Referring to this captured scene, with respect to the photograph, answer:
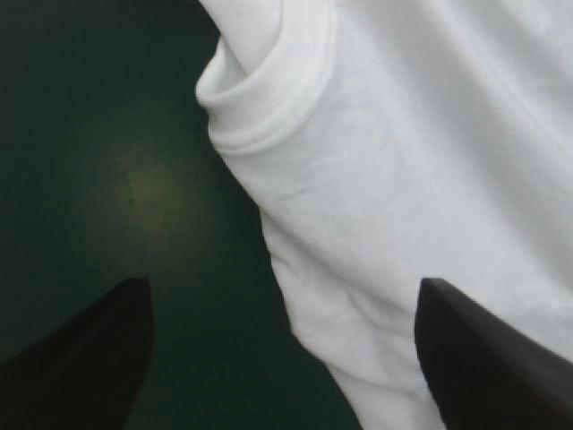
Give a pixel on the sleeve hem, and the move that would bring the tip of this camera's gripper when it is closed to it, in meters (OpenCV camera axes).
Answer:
(269,116), offset (-0.007, -0.064, 0.068)

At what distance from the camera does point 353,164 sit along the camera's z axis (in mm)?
194

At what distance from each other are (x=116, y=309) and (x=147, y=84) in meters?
0.128

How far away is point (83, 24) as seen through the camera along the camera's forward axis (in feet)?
0.640

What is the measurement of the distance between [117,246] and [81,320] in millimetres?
132

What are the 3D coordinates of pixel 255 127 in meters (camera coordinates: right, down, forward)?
(-0.012, -0.028, 0.189)

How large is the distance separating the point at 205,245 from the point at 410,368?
0.364 feet

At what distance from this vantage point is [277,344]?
0.223 metres

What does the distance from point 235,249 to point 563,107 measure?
0.155 m

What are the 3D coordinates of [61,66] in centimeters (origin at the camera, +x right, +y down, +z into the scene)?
(-9.9, -5.7, 20.1)

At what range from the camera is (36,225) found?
8.65 inches

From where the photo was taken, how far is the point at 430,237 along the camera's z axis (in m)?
0.198

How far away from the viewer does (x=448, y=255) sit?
0.200m

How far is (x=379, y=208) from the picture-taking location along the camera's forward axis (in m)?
0.196

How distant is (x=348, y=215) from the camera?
7.73 inches
